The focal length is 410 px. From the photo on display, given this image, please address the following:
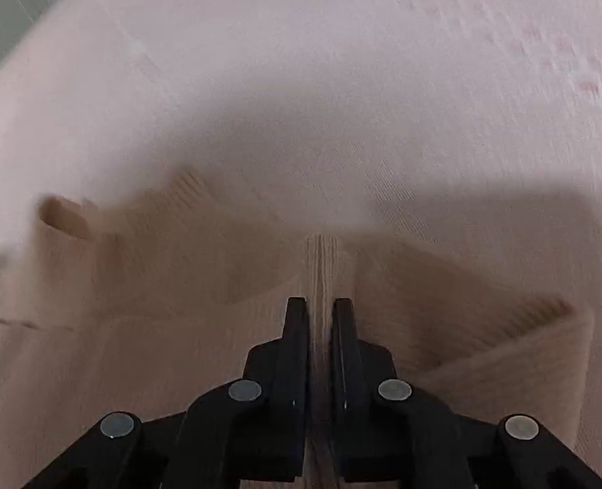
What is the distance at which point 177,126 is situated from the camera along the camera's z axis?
0.28m

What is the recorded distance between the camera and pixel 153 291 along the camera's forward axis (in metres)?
0.18

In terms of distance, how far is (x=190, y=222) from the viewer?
19.5 centimetres

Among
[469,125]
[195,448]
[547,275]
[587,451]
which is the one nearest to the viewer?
[195,448]

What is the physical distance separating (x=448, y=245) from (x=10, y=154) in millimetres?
482

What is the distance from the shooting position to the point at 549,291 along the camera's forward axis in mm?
138

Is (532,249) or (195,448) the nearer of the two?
(195,448)

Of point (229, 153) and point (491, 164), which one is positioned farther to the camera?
point (229, 153)

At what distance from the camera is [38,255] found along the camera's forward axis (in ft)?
0.68

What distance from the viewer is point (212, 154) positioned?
24.3 centimetres

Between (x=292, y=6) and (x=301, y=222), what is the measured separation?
9.45 inches

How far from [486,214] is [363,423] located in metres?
0.12

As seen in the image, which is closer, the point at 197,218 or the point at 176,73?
the point at 197,218

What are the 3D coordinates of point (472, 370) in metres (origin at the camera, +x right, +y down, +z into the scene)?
(0.051, 0.039, 0.112)

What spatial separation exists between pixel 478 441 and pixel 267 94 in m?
0.24

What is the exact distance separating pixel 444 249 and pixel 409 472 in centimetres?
11.6

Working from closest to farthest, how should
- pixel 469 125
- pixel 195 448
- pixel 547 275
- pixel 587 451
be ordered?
pixel 195 448 → pixel 587 451 → pixel 547 275 → pixel 469 125

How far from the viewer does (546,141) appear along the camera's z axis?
17.1 centimetres

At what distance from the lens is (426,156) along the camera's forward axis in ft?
0.63

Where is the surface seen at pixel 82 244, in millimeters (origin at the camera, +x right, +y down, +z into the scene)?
(-121, 2, 204)

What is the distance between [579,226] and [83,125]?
0.40 meters

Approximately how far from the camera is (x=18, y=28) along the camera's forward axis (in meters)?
1.51

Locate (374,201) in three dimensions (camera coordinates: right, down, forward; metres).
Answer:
(0.034, -0.020, 0.186)
